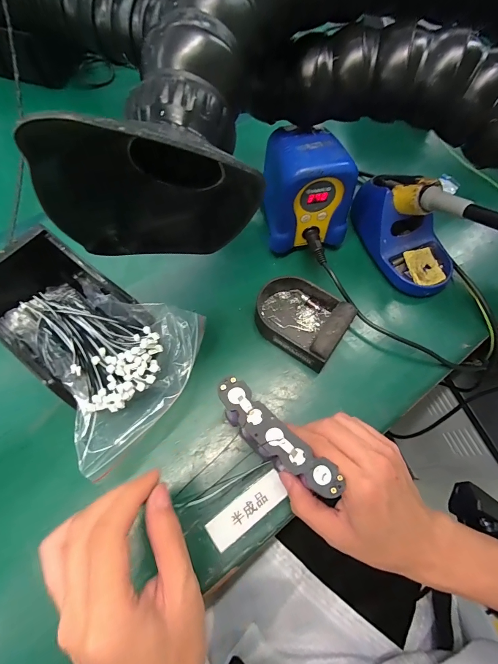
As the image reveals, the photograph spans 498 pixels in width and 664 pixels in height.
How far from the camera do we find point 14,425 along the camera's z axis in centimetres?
35.1

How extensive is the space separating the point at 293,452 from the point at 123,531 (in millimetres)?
124

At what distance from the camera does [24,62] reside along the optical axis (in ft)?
1.658

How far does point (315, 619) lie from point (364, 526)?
0.195 meters

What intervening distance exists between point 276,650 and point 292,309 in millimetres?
366

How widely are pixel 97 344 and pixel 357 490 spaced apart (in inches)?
10.21

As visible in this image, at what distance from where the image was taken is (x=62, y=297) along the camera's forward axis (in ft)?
1.193

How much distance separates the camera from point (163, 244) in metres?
0.312

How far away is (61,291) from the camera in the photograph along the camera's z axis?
369 millimetres

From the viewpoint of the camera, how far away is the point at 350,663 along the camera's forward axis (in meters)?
0.340

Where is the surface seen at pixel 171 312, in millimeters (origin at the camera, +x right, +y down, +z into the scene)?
(-72, -18, 302)

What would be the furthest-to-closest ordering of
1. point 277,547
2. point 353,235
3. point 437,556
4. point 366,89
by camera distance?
1. point 353,235
2. point 277,547
3. point 366,89
4. point 437,556

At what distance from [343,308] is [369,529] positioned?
0.199 m

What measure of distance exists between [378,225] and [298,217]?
9.8 centimetres

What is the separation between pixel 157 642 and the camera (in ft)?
0.583

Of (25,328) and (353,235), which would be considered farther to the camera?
(353,235)

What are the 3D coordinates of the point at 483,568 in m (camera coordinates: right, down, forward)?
(0.186, 0.187, 0.260)

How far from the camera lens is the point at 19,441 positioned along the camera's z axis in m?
0.345

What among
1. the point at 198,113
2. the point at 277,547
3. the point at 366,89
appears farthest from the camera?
the point at 277,547

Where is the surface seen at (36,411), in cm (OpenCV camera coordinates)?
(-23.3, 8.8, 36.2)

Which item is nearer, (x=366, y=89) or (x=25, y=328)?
(x=366, y=89)

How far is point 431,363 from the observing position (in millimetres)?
357

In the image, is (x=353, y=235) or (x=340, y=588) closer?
(x=340, y=588)
